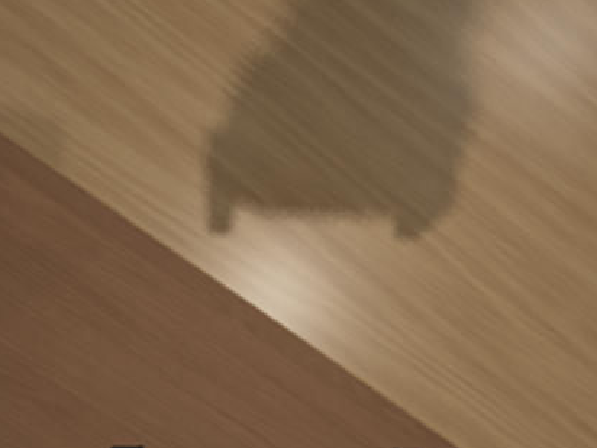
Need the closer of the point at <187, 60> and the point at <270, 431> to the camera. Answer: The point at <187, 60>
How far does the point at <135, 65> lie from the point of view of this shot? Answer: 23.2 cm
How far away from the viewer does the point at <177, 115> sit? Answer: 23.6 cm
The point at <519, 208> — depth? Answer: 24.0 cm
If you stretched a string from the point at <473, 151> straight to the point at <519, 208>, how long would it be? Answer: 3.5 cm
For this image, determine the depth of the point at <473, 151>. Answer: 23.5 cm
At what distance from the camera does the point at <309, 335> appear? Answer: 26.0 cm
